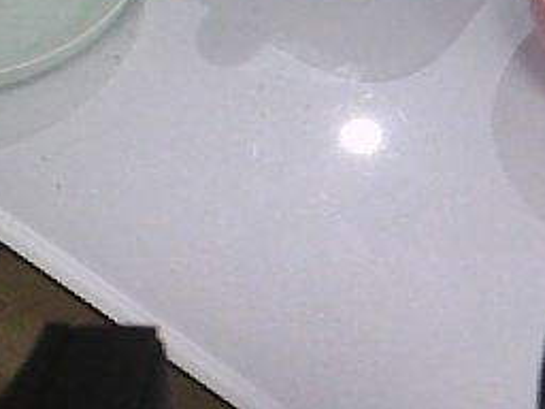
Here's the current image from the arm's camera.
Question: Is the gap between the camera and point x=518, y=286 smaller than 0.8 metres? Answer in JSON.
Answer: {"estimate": true}

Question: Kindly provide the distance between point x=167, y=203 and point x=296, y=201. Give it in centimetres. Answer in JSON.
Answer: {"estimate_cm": 5.3}

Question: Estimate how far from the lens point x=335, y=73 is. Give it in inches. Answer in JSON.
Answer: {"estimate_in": 18.5}

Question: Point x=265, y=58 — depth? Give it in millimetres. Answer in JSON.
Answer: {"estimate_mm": 472}

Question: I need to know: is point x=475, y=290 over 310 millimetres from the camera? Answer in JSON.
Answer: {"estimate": true}

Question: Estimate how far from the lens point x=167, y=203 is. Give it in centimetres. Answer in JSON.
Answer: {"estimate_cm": 43.3}

